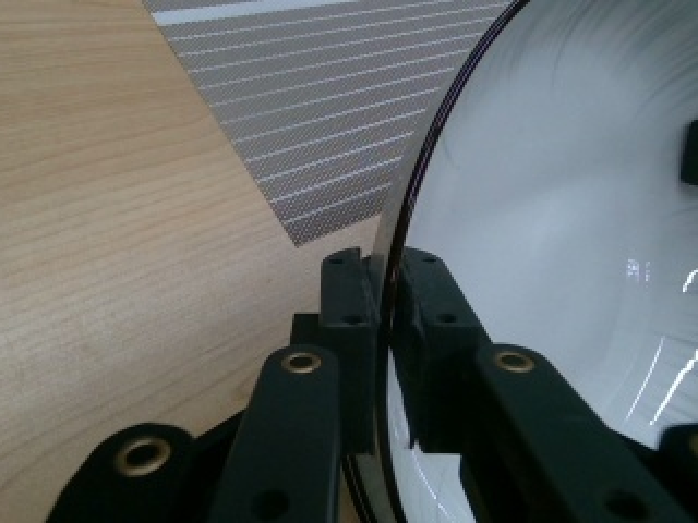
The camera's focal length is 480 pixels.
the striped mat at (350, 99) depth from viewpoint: 0.268 m
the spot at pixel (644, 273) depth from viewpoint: 0.178 m
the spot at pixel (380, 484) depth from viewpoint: 0.084 m
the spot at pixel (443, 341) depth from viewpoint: 0.077 m
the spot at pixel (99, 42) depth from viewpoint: 0.236 m
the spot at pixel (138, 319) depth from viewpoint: 0.174 m
